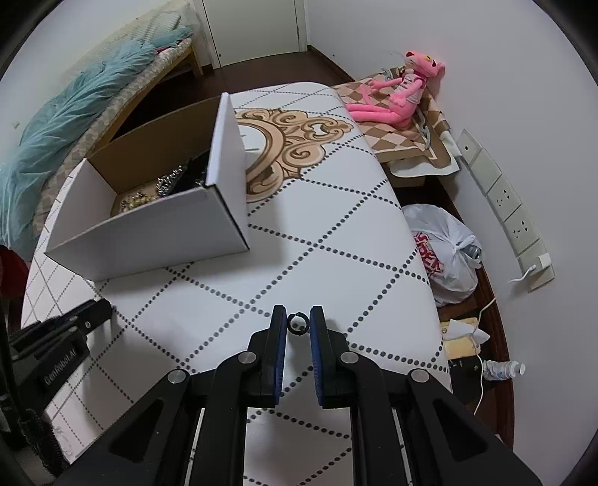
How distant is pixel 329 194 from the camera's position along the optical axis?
183 millimetres

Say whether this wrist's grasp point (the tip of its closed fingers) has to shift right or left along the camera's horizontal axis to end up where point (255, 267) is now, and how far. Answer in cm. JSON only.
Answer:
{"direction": "left", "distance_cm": 3.1}

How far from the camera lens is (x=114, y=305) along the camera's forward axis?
0.154 metres

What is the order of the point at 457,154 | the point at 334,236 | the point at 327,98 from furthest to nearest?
the point at 457,154 → the point at 327,98 → the point at 334,236

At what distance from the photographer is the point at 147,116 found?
1.268 m

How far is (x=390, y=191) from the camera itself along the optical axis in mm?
182

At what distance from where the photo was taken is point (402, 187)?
0.675 m

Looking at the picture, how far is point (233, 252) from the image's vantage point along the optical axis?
0.165 meters

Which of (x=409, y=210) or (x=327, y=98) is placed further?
(x=409, y=210)

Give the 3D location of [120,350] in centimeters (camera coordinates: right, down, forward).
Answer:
(-14.7, 8.0, 13.6)

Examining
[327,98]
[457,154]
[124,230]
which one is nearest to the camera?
[124,230]

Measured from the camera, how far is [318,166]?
0.199 metres

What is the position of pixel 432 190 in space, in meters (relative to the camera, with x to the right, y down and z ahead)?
(0.452, -0.215, 0.658)

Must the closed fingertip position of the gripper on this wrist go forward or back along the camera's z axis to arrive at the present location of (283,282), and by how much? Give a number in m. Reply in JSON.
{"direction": "forward", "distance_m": 0.025}

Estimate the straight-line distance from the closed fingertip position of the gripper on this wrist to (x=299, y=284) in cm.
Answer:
2.8

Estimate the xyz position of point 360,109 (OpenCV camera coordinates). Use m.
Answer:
(0.195, -0.446, 0.591)

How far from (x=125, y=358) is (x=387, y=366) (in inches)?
7.72

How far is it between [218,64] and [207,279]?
246.3 centimetres

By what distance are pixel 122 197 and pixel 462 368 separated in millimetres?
764

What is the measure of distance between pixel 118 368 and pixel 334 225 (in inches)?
8.43

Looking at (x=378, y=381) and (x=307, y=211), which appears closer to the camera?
(x=378, y=381)

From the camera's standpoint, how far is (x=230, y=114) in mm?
150

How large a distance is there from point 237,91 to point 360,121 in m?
1.099

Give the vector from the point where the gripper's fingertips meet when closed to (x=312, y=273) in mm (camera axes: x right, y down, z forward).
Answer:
(9, -23, 25)

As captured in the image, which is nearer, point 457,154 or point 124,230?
point 124,230

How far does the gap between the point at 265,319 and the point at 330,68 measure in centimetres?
186.6

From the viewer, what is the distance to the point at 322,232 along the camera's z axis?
6.62 inches
